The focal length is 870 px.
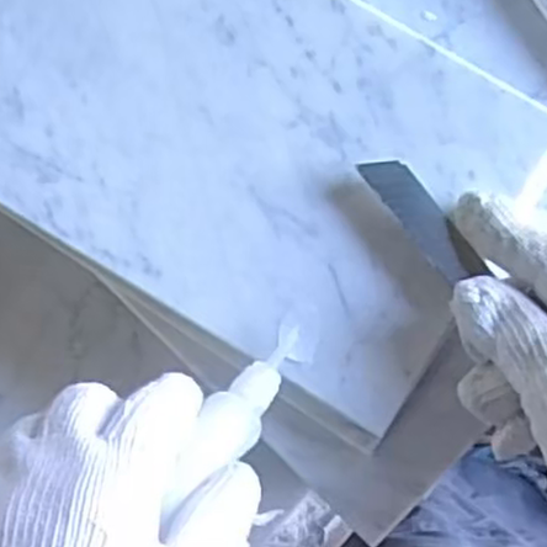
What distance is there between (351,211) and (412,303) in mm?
46

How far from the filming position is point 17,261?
17.96 inches

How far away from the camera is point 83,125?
0.377m

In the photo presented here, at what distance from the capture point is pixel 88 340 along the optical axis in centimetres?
45.3

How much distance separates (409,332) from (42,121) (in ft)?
0.588

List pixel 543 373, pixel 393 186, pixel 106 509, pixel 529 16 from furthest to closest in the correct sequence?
pixel 529 16, pixel 393 186, pixel 543 373, pixel 106 509

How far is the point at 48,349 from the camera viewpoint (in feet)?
1.487

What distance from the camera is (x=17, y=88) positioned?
1.251 ft

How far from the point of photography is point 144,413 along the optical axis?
295 millimetres

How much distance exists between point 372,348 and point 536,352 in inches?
2.85

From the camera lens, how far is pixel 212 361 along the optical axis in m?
0.376

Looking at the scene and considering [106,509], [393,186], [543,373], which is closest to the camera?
[106,509]

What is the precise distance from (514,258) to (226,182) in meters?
0.123

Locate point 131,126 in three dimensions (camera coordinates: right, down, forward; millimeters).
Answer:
(-60, -62, 374)

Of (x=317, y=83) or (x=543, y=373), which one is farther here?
(x=317, y=83)

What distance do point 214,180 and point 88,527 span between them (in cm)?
16.1

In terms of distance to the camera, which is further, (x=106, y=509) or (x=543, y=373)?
(x=543, y=373)

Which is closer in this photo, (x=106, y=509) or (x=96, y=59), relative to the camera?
(x=106, y=509)

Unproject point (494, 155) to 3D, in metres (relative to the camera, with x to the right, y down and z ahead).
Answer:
(0.092, -0.049, 0.357)

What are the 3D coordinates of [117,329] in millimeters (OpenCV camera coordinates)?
(-79, 29, 451)

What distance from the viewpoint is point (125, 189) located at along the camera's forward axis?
37.3 centimetres

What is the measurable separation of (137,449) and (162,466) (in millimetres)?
14

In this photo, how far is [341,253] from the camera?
14.25 inches
